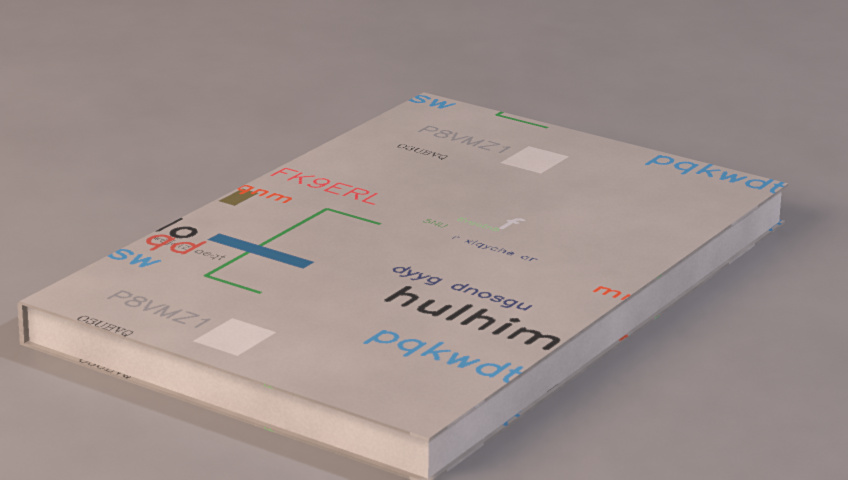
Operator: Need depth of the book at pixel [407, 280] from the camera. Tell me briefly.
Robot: 83 cm, roughly.
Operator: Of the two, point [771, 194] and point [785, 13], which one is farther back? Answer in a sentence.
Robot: I think point [785, 13].
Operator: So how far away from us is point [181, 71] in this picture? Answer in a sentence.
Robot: That's 105 cm.
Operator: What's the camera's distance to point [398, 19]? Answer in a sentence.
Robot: It's about 112 cm away.
